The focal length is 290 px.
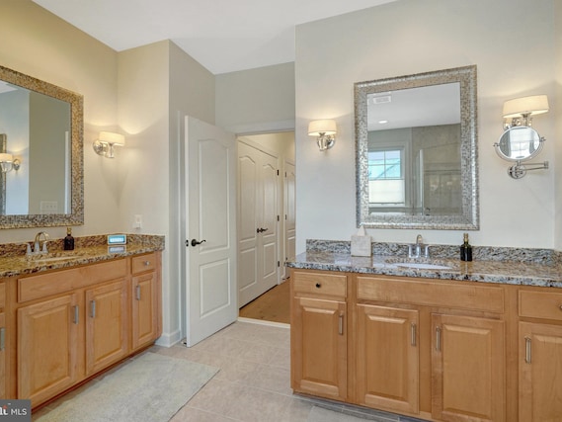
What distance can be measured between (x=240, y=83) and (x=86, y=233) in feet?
7.32

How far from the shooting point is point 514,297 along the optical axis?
153cm

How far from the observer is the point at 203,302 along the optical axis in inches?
113

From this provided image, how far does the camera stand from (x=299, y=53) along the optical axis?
2466mm

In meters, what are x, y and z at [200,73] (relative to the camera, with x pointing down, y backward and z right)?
(-1.51, -3.22, -0.88)

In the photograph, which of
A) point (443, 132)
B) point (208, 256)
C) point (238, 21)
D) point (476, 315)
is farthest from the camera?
point (208, 256)

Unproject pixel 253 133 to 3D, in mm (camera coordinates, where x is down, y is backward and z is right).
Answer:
(-874, -3333, -315)

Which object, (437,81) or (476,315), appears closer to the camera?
(476,315)

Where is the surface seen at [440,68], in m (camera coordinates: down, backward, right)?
(-1.02, -2.11, 1.14)

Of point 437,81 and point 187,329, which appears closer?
point 437,81

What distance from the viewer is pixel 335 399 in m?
1.85

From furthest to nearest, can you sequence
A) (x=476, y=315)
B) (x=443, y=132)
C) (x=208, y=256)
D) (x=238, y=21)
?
(x=208, y=256)
(x=238, y=21)
(x=443, y=132)
(x=476, y=315)

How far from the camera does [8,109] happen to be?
2.10m

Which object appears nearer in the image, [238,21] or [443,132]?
[443,132]

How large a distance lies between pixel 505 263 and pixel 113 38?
3657mm

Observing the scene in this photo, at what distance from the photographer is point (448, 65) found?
82.4 inches

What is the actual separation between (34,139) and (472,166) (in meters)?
3.24

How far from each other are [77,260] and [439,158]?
2.62 m

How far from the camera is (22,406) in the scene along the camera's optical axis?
158cm

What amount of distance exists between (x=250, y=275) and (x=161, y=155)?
6.61 ft

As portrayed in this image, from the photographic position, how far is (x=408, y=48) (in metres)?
2.18

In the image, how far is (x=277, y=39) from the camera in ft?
9.01

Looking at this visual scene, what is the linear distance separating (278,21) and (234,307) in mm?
2879
